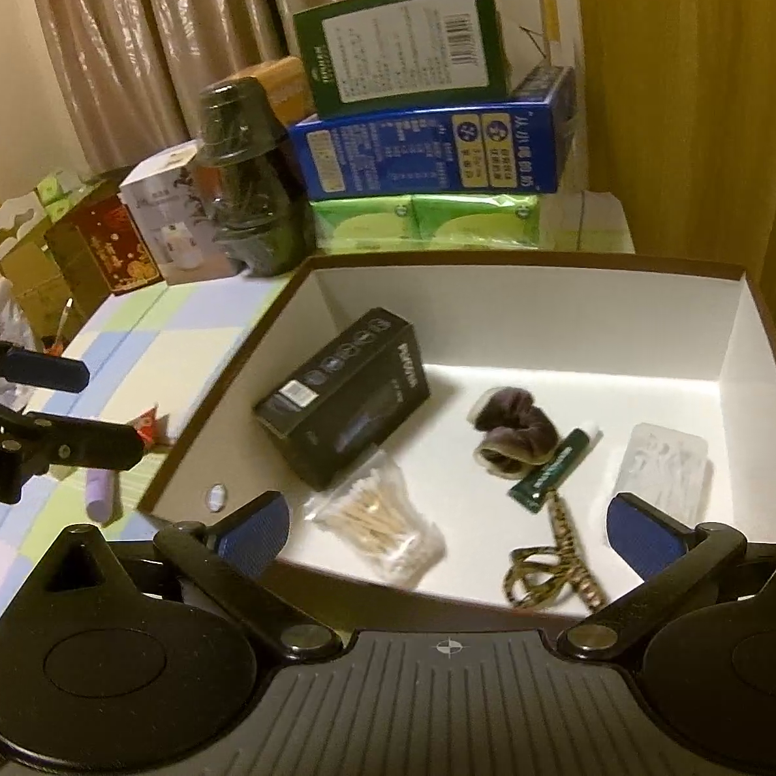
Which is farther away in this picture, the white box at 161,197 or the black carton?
The white box

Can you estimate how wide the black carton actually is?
8.3 centimeters

